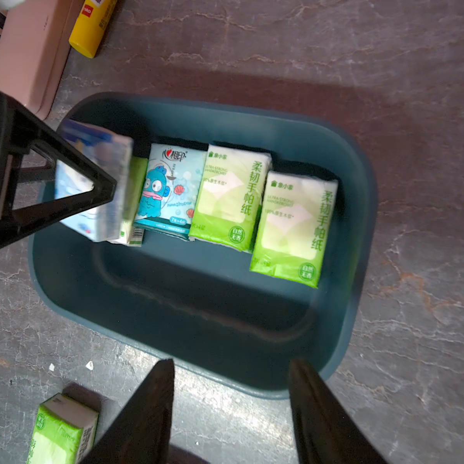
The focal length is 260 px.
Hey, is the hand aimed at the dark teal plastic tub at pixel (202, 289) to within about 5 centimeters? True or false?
false
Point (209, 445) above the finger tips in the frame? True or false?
false
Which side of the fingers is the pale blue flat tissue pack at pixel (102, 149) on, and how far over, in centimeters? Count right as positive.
-10.0
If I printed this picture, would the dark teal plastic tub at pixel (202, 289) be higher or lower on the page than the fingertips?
higher
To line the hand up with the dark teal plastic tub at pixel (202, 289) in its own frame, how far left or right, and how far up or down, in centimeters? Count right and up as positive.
[-2.4, -6.4]
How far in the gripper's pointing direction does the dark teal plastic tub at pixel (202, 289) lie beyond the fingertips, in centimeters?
12.5
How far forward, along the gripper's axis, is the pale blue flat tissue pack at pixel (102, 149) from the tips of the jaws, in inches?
5.7
